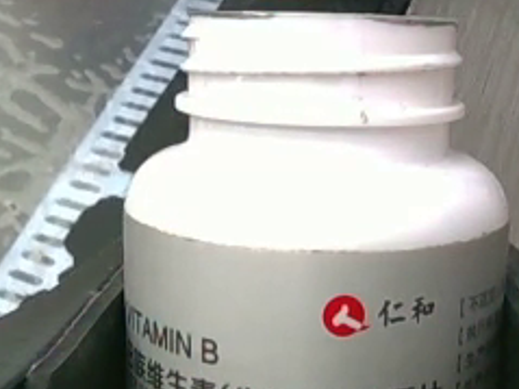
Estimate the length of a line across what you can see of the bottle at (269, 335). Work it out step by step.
Actual span ≈ 4.5 cm
Opposite edges: (129, 335), (498, 335)
Span in pixels = 498 - 129 = 369 px
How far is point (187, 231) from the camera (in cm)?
9.5
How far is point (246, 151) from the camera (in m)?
0.098
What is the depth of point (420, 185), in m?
0.097
